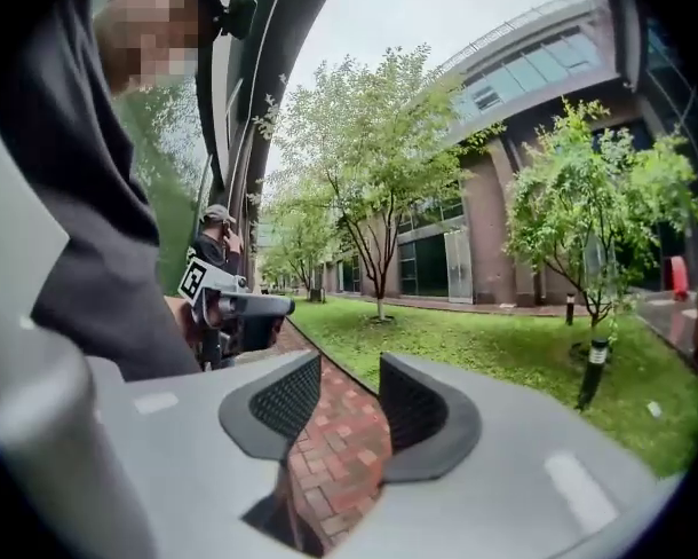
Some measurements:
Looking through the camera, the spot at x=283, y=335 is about 3.618 m away.
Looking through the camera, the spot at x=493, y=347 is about 1.899 m away.
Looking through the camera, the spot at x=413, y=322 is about 3.714 m away.
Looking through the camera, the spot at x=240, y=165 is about 2.660 m away.
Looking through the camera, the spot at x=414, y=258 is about 7.188 m away.
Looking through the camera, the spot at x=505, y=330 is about 2.363 m away.
